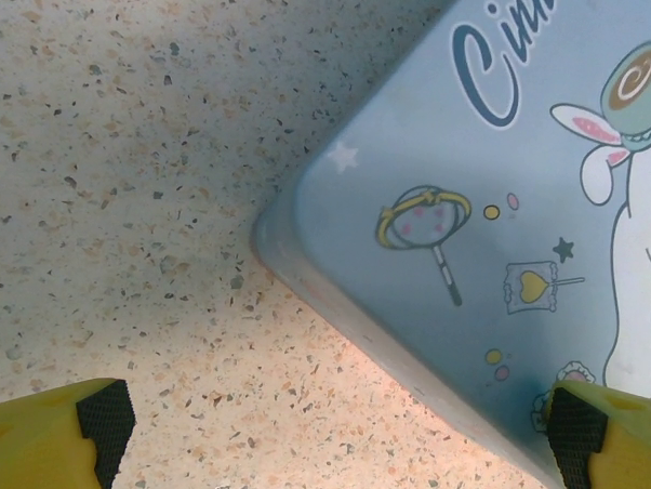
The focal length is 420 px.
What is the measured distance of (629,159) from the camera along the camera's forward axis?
10.5cm

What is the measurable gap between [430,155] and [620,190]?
2.14 inches

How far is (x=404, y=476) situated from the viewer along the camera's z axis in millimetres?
159

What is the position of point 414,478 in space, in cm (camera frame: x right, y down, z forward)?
(3.4, 9.0, 16.0)

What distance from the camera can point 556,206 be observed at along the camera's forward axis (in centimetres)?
9.7

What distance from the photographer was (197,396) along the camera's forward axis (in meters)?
0.137

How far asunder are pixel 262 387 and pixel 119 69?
11.7 cm

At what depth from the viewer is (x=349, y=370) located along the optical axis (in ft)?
0.510

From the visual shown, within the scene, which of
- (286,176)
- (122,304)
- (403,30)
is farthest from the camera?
(403,30)

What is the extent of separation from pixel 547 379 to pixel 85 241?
134 millimetres

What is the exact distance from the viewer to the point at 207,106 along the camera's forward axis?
148 mm

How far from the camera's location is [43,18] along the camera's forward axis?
0.133 meters

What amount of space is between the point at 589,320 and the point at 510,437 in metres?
0.033

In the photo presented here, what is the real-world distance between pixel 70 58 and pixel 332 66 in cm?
9.1

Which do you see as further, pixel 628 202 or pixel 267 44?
pixel 267 44

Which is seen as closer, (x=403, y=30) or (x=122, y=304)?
(x=122, y=304)

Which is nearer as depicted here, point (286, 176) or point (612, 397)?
point (612, 397)

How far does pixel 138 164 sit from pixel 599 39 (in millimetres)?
138

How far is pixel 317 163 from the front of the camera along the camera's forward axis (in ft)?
0.263

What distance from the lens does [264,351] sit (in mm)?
146

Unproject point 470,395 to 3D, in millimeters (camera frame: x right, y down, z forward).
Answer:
(30, 31, 86)

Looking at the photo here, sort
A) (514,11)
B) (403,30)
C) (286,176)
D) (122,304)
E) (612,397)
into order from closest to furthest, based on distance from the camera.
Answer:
1. (612,397)
2. (514,11)
3. (122,304)
4. (286,176)
5. (403,30)

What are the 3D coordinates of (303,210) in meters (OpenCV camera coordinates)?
(-0.004, -0.006, 0.078)
